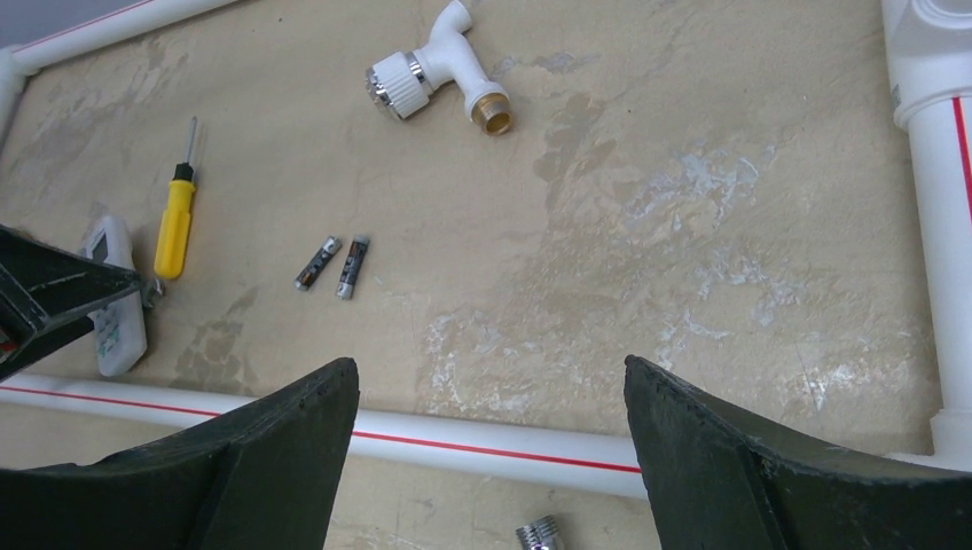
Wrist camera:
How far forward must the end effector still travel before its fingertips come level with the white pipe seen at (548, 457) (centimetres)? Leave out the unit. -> 1.3
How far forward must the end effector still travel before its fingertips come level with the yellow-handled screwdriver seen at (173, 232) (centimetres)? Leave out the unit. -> 22.0
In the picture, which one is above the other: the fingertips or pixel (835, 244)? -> Pixel (835, 244)
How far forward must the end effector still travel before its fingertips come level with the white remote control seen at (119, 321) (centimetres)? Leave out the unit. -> 15.3
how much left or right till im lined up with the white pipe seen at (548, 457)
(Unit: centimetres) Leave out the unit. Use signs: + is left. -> -2.6
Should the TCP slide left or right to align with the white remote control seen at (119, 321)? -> left
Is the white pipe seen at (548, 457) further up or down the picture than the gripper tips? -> Down
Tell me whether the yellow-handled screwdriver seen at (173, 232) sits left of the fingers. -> Yep
